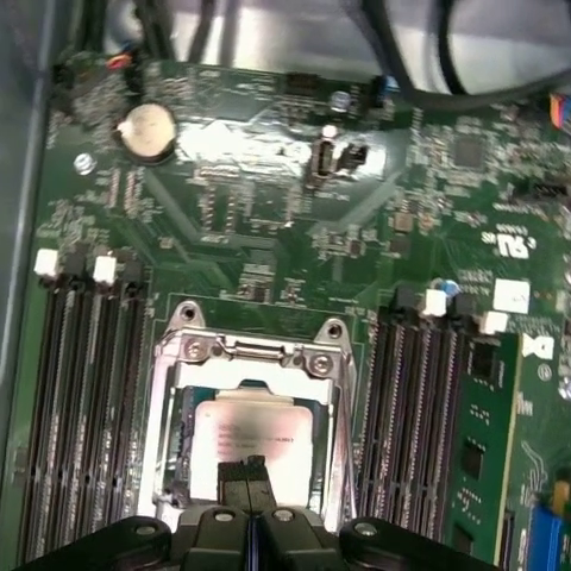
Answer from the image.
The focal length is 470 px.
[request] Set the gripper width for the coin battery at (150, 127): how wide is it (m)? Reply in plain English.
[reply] Measured across, the coin battery at (150, 127) comes to 0.022 m.
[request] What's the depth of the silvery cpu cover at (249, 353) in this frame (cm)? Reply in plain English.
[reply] From where the picture was taken, the silvery cpu cover at (249, 353) is about 17.4 cm away.
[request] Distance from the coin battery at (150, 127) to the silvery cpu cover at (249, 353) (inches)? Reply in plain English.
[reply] Between the silvery cpu cover at (249, 353) and the coin battery at (150, 127), the distance is 3.6 in.
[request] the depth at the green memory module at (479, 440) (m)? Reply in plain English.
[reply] The green memory module at (479, 440) has a depth from the camera of 0.159 m.
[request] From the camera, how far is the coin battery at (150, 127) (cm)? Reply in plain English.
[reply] Seen from the camera, the coin battery at (150, 127) lies at a depth of 17.5 cm.
